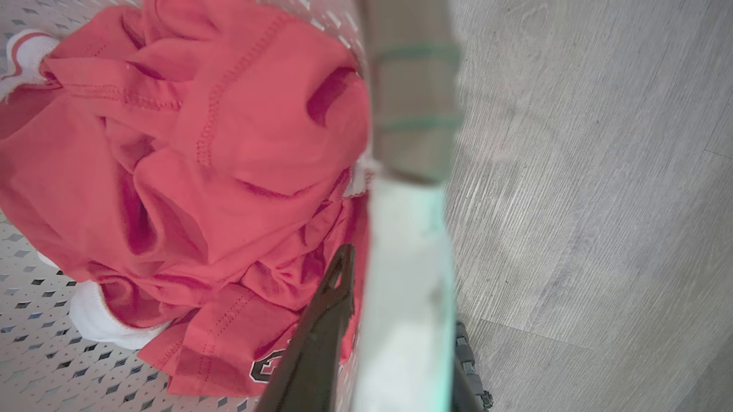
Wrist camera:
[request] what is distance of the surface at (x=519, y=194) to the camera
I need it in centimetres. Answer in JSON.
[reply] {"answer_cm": 36.5}
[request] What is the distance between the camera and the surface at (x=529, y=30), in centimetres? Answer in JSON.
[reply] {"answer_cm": 31.9}
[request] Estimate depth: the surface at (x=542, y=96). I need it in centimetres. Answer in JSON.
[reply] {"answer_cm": 33.1}
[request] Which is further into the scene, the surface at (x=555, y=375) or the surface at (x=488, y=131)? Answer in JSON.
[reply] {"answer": "surface at (x=555, y=375)"}
